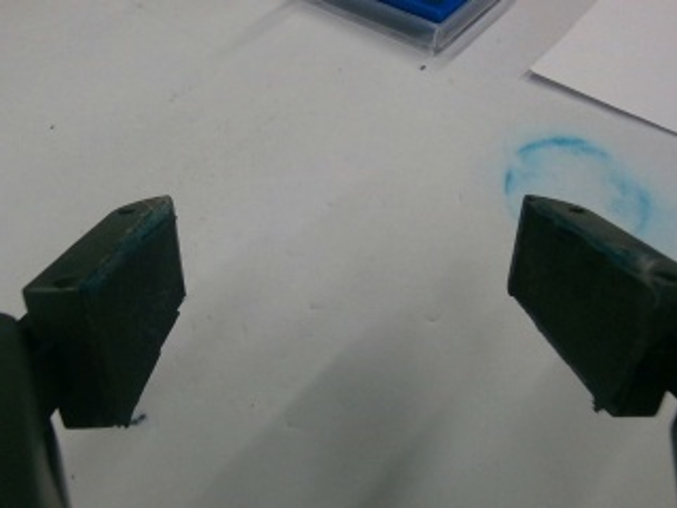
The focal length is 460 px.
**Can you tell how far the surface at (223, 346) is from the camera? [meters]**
about 0.140 meters

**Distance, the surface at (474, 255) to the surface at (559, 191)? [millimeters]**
about 40 millimeters

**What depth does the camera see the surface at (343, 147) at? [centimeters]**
about 17.9 centimeters

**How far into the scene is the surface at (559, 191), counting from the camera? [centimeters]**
about 16.0 centimeters

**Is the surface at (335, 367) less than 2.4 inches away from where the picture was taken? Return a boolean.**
false

